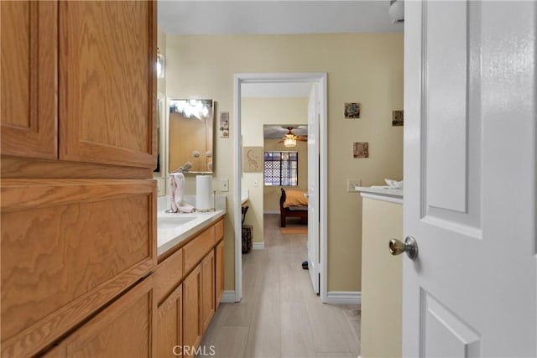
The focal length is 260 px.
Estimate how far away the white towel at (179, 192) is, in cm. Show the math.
Endpoints: (180, 172), (182, 212)
Actual size ≈ 34.7 cm
Size in the image = sqrt((182 - 180)^2 + (212 - 172)^2) = 40 px
Distance from the camera = focal length * actual size / size in the image = 260 * 34.7 / 40 = 225.6 cm
